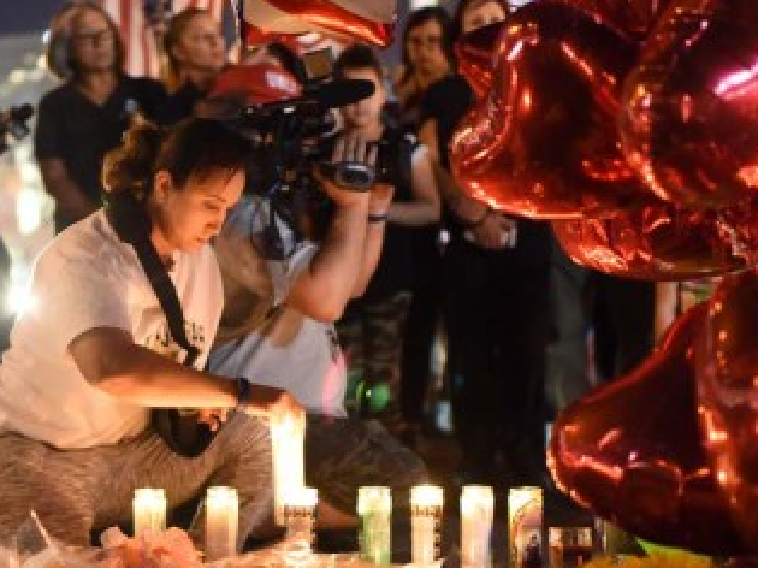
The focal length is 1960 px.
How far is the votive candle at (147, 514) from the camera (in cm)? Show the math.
Edge pixels: (149, 487), (149, 535)
Physical size: about 10.6 cm
Apparent size = 535 - 487 = 48 px
Distance = focal length * physical size / apparent size = 1960 * 10.6 / 48 = 432.8 cm
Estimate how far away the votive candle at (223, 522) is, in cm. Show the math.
Edge pixels: (221, 485), (221, 558)
Physical size: about 16.2 cm
Apparent size = 558 - 485 = 73 px
Distance = focal length * physical size / apparent size = 1960 * 16.2 / 73 = 435.0 cm
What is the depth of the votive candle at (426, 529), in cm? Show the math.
Edge pixels: (426, 483), (426, 566)
Physical size: about 17.6 cm
Apparent size = 566 - 483 = 83 px
Distance = focal length * physical size / apparent size = 1960 * 17.6 / 83 = 415.6 cm
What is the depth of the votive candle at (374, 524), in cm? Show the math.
Edge pixels: (374, 486), (374, 562)
Physical size: about 16.8 cm
Apparent size = 562 - 486 = 76 px
Distance = focal length * physical size / apparent size = 1960 * 16.8 / 76 = 433.3 cm
